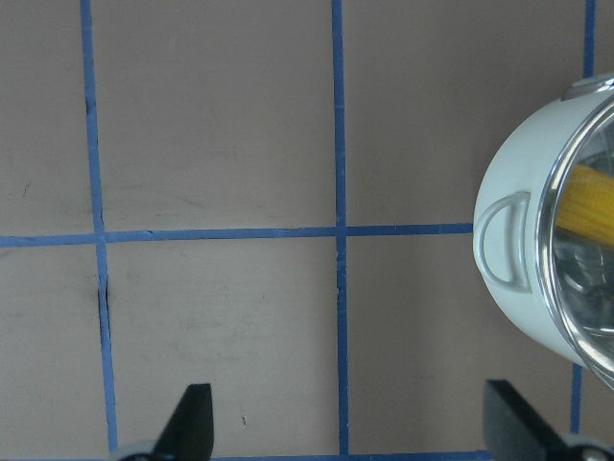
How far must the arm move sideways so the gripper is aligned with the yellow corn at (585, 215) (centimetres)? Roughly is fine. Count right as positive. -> 20
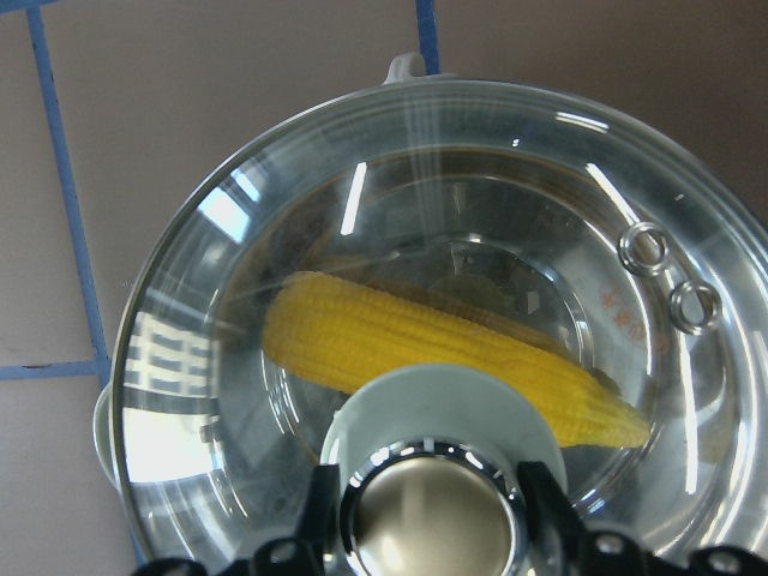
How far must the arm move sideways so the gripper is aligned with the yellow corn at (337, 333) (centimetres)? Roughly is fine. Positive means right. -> -3
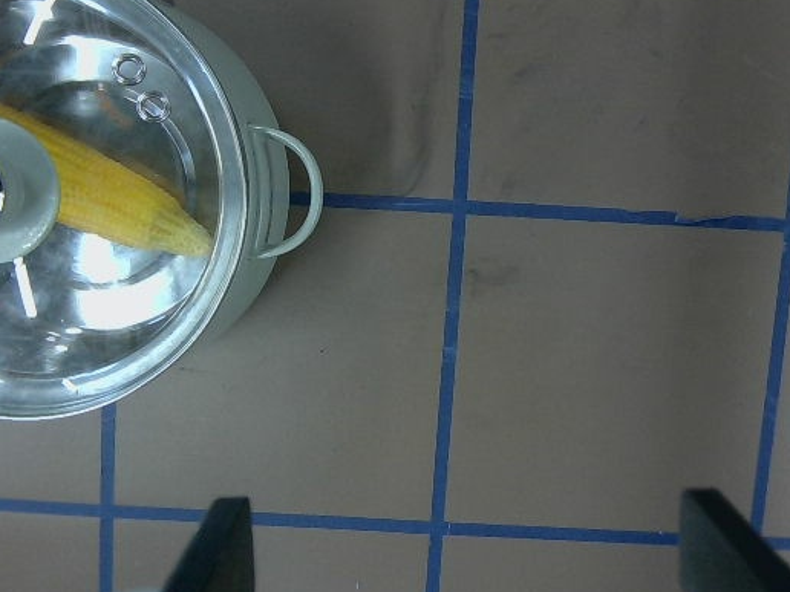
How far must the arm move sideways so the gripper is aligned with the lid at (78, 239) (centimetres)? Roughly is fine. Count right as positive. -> -20
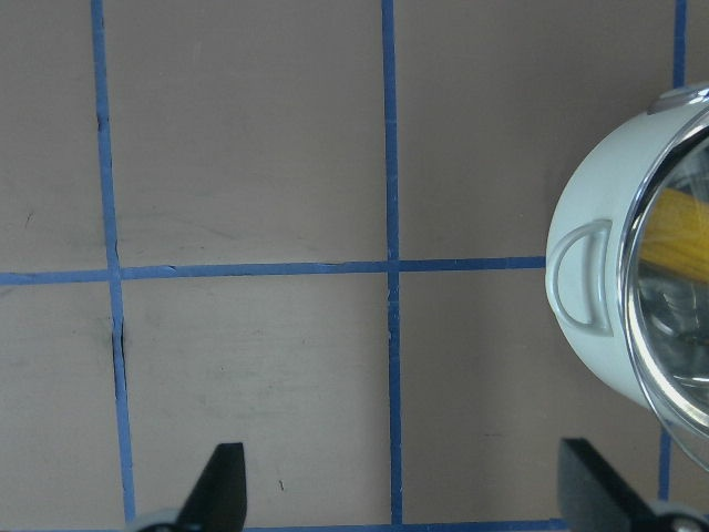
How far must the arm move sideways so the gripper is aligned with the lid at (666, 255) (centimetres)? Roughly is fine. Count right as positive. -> 20
